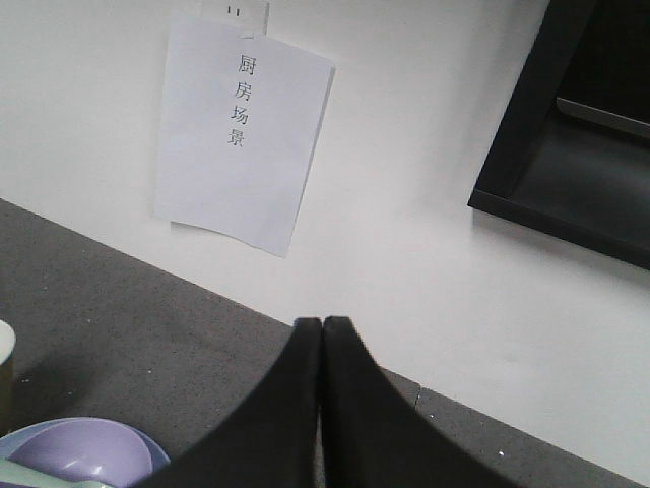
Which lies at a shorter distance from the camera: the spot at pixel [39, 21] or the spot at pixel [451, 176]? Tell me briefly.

The spot at pixel [451, 176] is the nearer one.

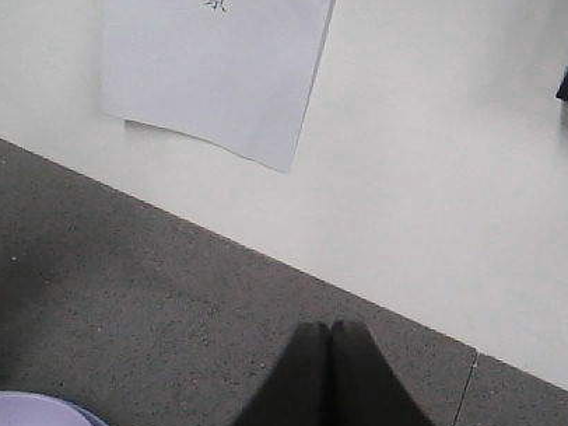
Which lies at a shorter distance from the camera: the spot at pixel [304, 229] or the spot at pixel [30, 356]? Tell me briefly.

The spot at pixel [30, 356] is the nearer one.

